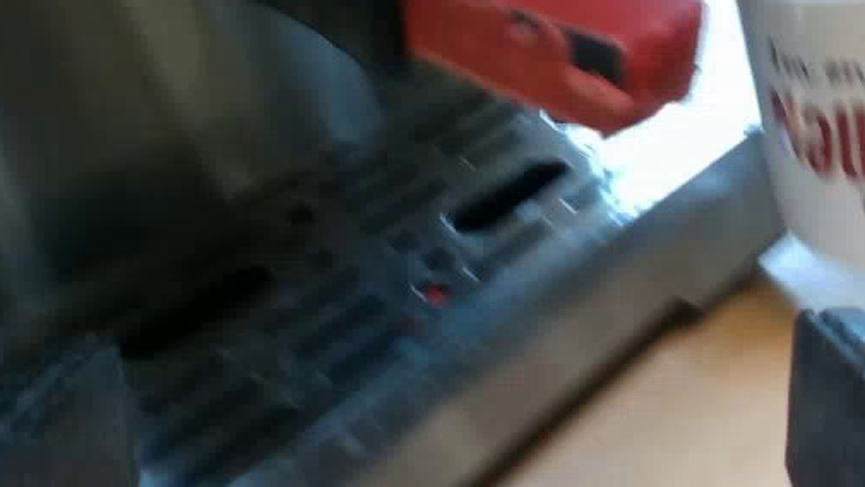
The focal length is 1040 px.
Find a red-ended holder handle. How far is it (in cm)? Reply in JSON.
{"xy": [591, 48], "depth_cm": 14.6}
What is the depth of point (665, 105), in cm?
15.0
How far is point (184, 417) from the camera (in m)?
0.293
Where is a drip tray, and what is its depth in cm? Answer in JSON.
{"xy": [340, 357], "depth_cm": 30.7}
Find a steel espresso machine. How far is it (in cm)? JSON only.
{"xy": [237, 102], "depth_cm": 37.7}
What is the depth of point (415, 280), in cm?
33.5
